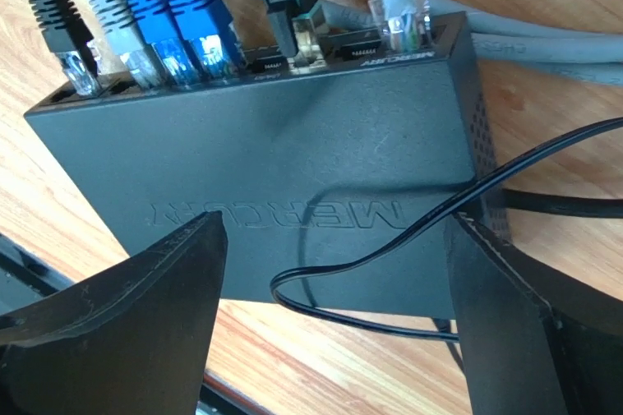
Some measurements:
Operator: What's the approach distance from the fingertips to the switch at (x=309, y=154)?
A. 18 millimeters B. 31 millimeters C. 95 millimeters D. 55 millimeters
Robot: A
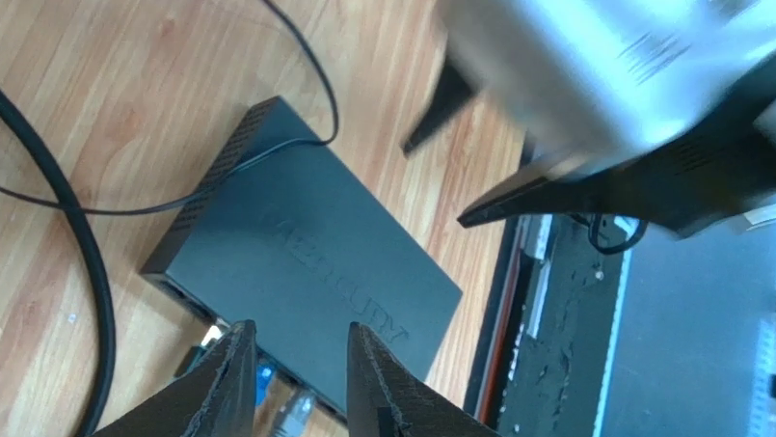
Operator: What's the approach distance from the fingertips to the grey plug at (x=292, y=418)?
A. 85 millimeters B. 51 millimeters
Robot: B
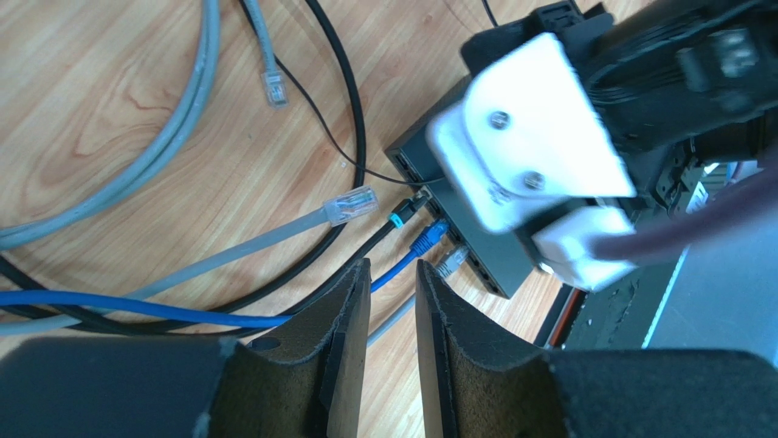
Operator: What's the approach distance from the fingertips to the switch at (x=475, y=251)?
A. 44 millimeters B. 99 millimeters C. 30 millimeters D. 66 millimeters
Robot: B
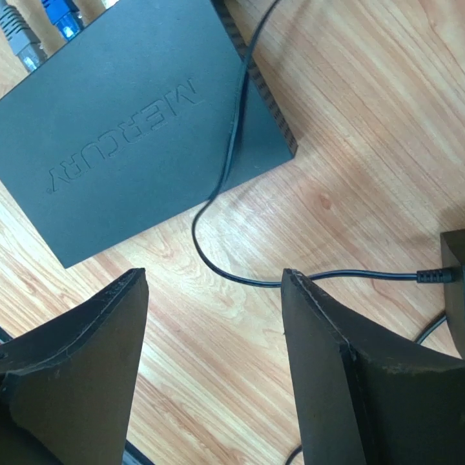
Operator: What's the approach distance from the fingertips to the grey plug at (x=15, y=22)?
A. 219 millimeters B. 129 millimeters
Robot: B
